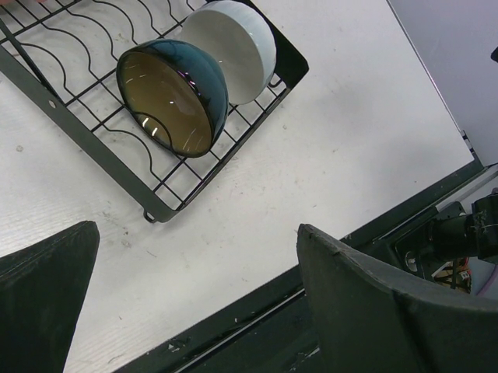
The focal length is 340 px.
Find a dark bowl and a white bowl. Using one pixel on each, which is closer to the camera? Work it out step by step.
Dark bowl: at (170, 77), depth ≈ 29.4 cm
White bowl: at (225, 27), depth ≈ 35.0 cm
Depths: 29.4 < 35.0
Answer: dark bowl
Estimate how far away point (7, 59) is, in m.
0.299
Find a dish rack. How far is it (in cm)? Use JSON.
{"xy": [55, 42], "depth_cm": 38.5}
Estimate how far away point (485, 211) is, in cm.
43.7
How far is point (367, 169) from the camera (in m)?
0.527
